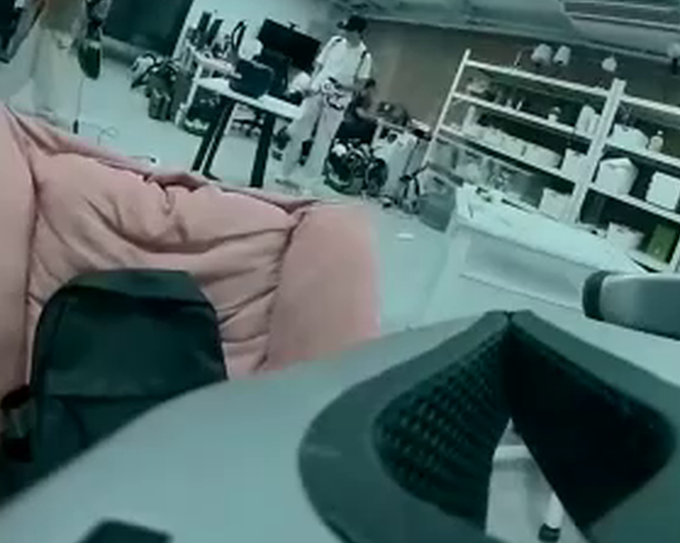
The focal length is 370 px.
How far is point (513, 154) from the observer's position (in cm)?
331.4

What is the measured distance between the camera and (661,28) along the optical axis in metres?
1.79

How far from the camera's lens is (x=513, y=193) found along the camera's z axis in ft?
10.96

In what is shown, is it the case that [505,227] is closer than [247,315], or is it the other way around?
[247,315]

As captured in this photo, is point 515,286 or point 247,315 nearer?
point 247,315

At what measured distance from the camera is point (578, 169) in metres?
2.73

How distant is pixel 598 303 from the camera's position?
0.13 metres

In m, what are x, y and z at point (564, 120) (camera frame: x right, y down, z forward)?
(2.085, -1.368, 2.861)

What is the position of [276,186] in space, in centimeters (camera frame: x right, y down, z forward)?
(-57.9, -72.3, 341.4)

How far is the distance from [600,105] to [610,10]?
0.97 m

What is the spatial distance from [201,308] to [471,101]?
4.07m

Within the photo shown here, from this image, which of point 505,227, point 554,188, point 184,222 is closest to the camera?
point 184,222

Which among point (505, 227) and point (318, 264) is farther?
point (505, 227)

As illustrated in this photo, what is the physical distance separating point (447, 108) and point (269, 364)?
13.744ft

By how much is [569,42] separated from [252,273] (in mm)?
4250

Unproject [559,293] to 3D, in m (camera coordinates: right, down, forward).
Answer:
(0.829, 0.136, 1.323)

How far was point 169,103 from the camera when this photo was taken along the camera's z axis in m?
4.10

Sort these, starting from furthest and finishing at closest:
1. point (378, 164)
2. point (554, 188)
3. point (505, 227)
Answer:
1. point (378, 164)
2. point (554, 188)
3. point (505, 227)

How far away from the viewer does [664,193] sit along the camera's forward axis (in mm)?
2117

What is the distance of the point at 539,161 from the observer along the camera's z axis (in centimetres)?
309.3

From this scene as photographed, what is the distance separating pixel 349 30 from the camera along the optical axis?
108.63 inches

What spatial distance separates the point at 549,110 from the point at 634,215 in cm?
138.2

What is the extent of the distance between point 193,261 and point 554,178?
339.9 centimetres
